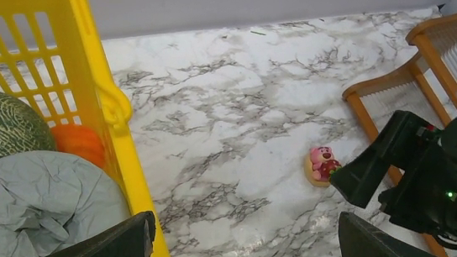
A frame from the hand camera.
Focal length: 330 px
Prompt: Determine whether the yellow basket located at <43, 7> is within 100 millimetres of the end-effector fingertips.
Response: No.

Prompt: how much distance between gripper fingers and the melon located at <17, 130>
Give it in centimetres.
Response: The fingertips are 26.0 centimetres from the melon located at <17, 130>.

